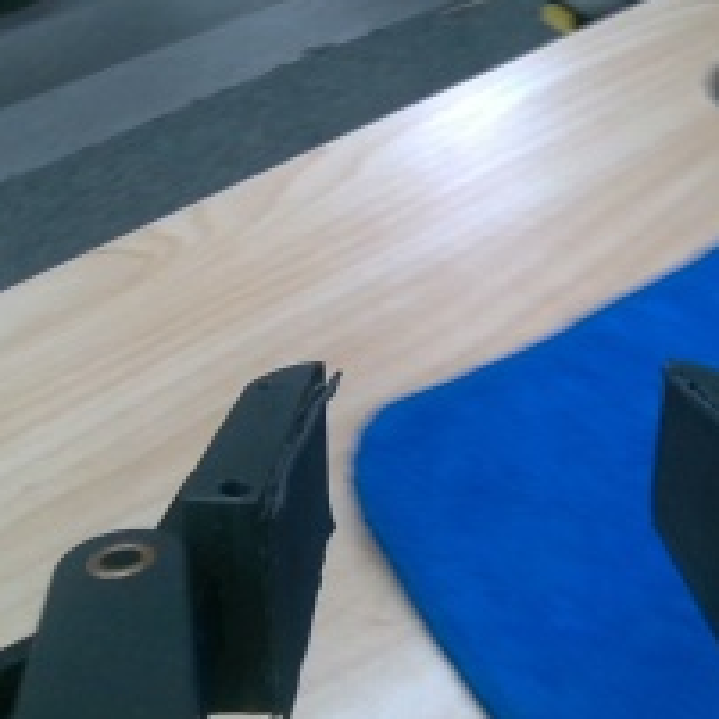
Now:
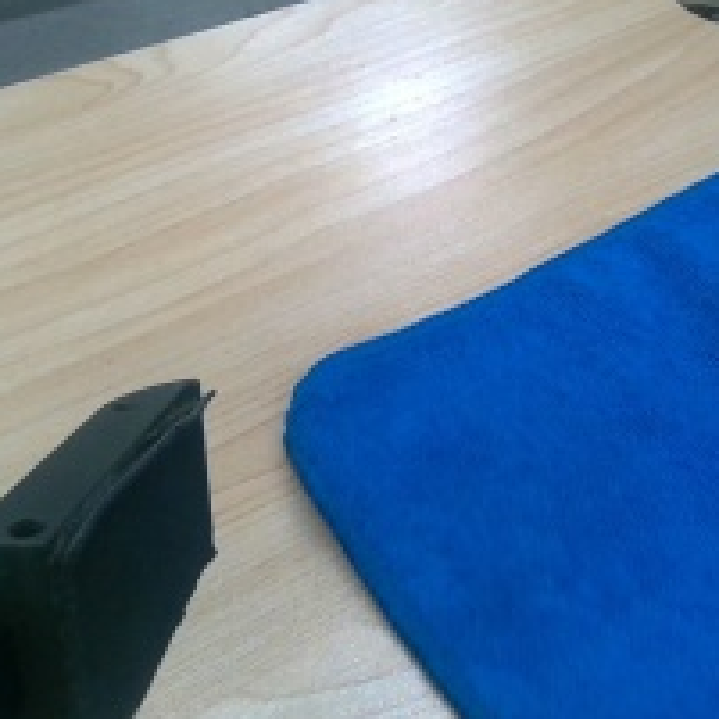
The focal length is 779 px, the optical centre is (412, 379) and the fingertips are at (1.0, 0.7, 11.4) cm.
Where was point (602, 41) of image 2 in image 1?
[634, 158]
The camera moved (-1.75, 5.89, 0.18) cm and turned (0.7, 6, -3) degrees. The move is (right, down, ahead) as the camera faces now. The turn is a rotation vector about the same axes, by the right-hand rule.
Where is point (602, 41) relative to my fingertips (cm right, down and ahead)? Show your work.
In image 1: (634, 158)
Lens distortion: small
Corrected for the turn = (634, 158) rotated by (-0.7, -6, 3) degrees = (558, 183)
Parallax in y = 183 − 41 = 142 px
Pixels from centre = 183 − 379 = -196 px
Depth = (focal length × move down − pixels from centre × move ahead) / parallax = (779 × 5.89 − (-196) × 0.18) / 142 = (4588.31 − (-35.28)) / 142 = 4623.59 / 142 = 32.6 cm
Right of the camera ≈ 8.0 cm
Down from the camera ≈ -14.3 cm
Offset = (right, down, depth) − fingertips = (8.0, -14.3, 32.6) − (1.0, 0.7, 11.4) = (7.0, -15.0, 21.2) cm
Between the fingers? no
